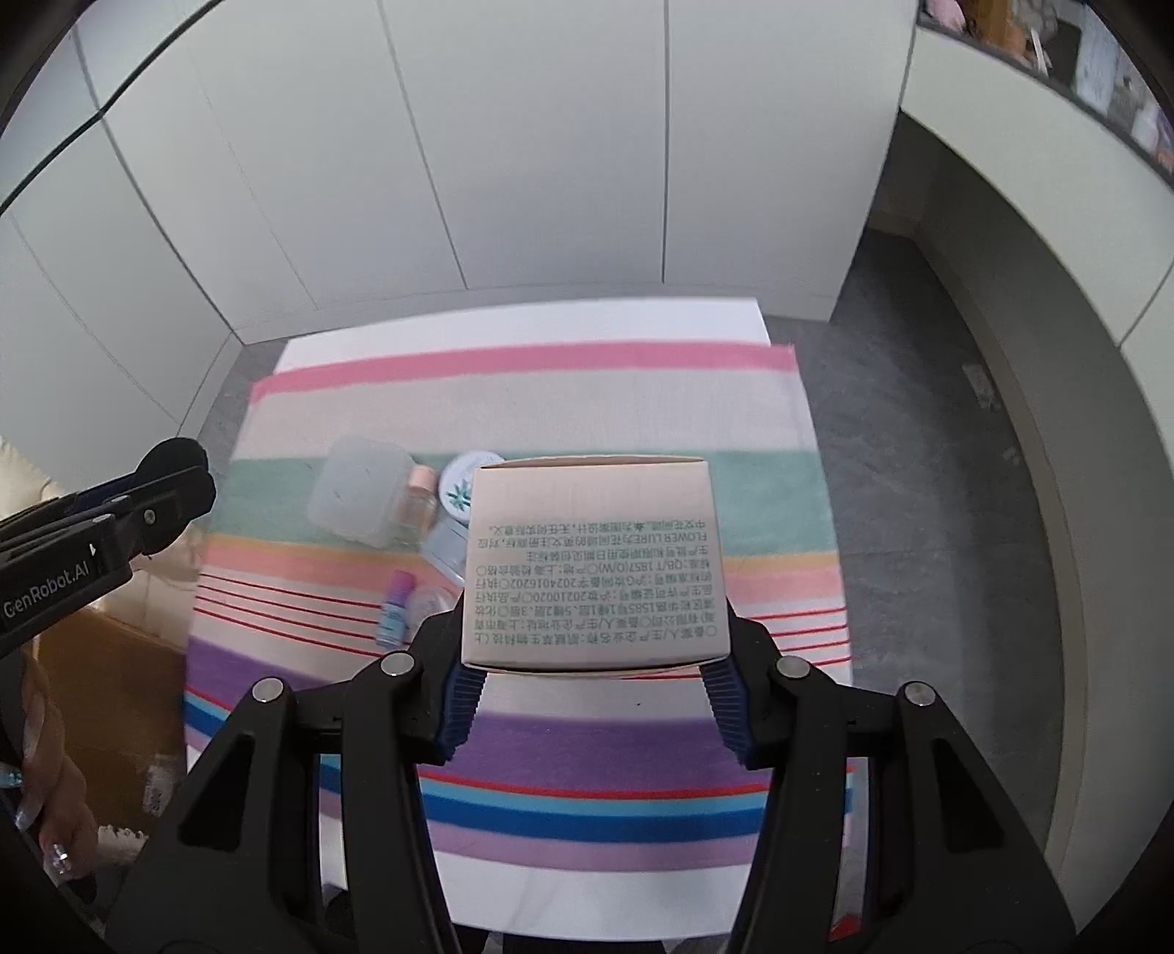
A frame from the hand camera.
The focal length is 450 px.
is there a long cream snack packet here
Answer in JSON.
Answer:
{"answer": false}
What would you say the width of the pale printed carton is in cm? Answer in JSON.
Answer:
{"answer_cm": 5.0}
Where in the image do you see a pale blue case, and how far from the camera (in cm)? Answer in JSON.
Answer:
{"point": [447, 547], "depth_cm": 30.7}
